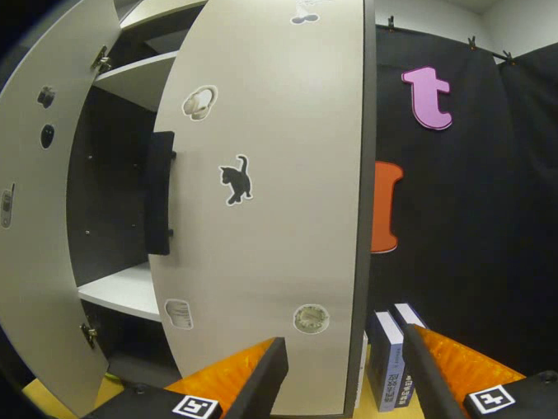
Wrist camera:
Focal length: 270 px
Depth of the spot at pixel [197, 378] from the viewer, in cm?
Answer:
Its depth is about 9.1 centimeters.
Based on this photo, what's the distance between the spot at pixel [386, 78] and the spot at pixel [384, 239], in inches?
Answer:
I get 24.7 inches.
